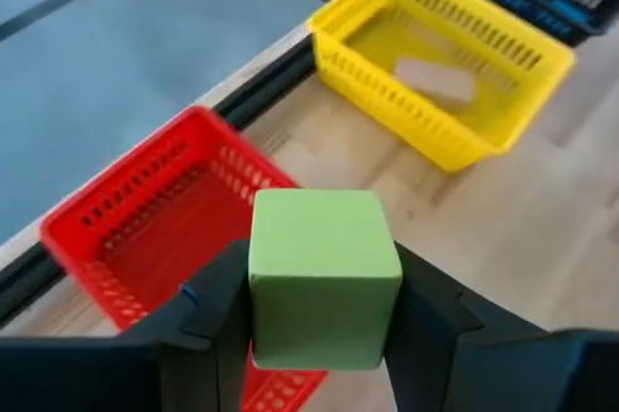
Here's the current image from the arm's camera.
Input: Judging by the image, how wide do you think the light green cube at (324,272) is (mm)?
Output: 30 mm
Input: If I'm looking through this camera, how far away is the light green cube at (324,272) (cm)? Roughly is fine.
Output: 8 cm
